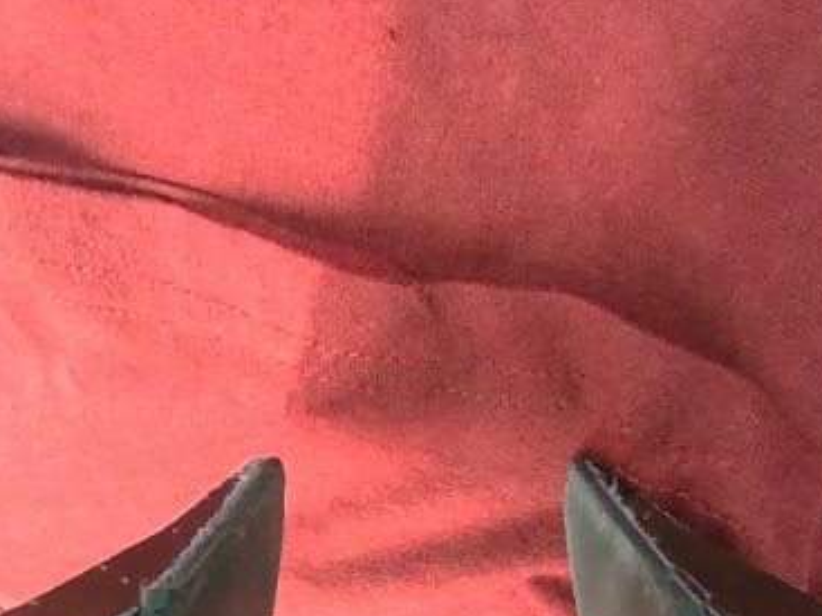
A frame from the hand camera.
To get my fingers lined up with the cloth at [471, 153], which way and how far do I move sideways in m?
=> 0.008 metres right.
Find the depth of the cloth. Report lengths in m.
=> 0.133 metres.
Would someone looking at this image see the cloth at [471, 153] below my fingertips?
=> No.
